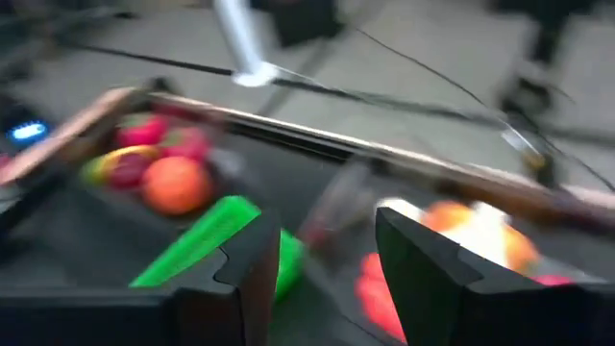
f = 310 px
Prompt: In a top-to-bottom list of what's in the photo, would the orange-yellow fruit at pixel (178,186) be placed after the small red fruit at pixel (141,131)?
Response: yes

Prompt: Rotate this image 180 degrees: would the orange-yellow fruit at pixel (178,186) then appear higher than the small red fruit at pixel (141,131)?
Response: yes

